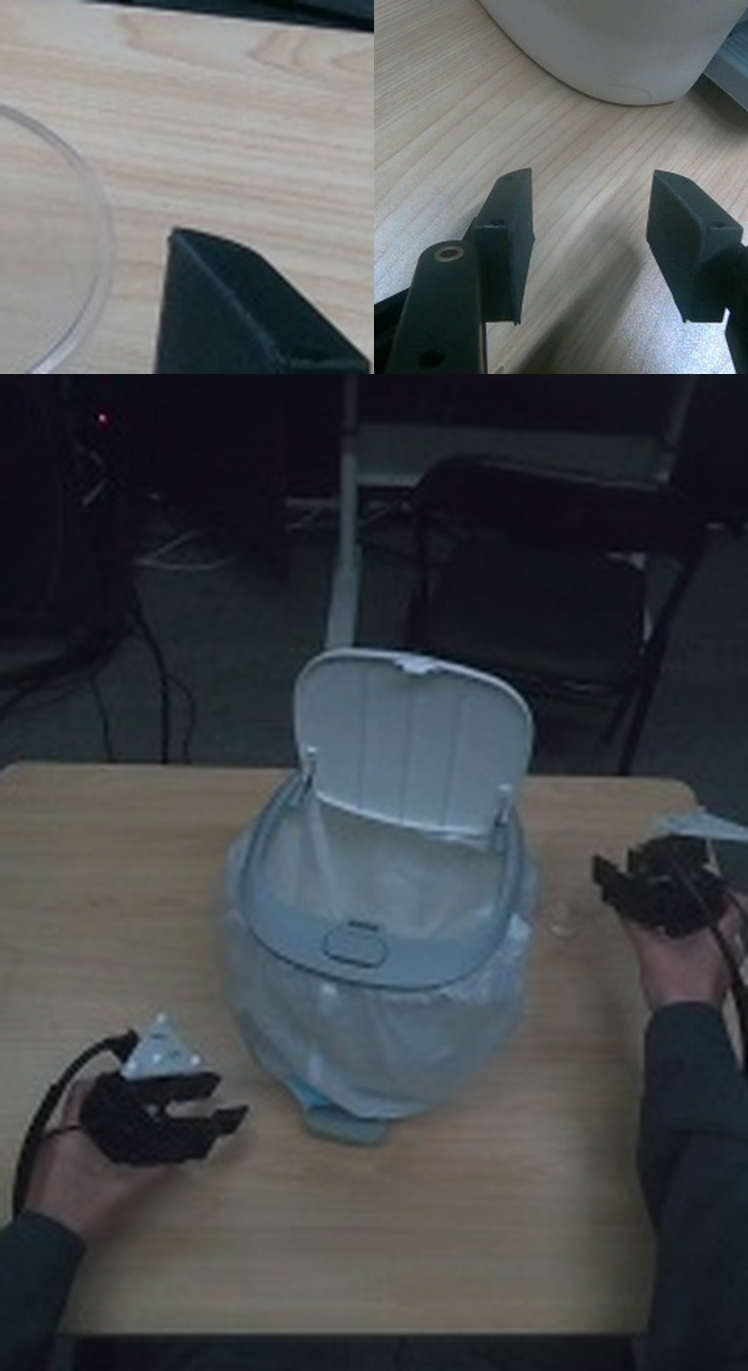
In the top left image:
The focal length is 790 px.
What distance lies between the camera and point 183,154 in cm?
27.6

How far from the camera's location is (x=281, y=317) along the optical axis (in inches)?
3.32

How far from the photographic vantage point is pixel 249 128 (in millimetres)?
289

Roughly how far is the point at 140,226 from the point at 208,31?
0.105 metres

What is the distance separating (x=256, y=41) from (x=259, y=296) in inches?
9.61

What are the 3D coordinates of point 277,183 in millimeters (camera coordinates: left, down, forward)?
(-27, -1, 273)

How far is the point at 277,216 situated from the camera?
0.863ft

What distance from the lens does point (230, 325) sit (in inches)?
3.36

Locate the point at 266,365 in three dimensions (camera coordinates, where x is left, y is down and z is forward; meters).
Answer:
(-0.007, 0.017, 0.077)

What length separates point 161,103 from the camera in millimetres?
292

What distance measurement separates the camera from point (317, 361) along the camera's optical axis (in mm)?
76

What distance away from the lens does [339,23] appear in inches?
51.61

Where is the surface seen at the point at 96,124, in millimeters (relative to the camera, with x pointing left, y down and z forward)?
(32, -22, 280)

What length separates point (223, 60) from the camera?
0.313m

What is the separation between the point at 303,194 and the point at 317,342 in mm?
193
